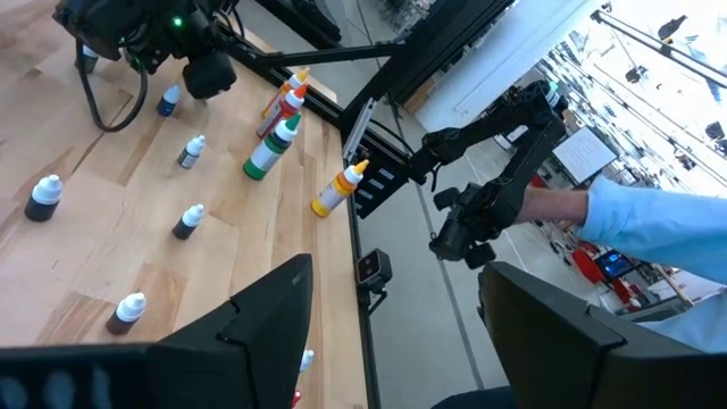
With the camera held level facing north, which way from centre lies the white cap at (130, 310), west or east?
A) east
B) west
Answer:
B
Measuring in pixels up from the bottom edge of the photo, is the white cap at (130, 310) at a greater height than the white-capped bottle at (43, 199)?
A) no
B) yes
Answer:
A
